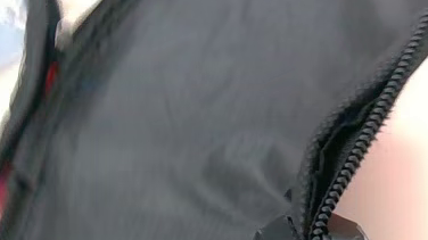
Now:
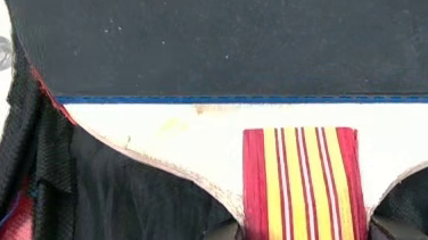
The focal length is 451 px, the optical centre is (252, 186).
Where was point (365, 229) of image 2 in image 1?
moved
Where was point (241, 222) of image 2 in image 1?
moved
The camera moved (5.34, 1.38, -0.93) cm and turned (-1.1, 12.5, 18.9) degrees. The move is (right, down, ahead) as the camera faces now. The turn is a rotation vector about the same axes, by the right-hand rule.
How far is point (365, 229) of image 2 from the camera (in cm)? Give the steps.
Same point in image 1: it moved, so can't triangulate
Depth ~ 8.6 cm
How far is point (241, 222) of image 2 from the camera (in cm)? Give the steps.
Same point in image 1: it moved, so can't triangulate
Depth ~ 9.0 cm
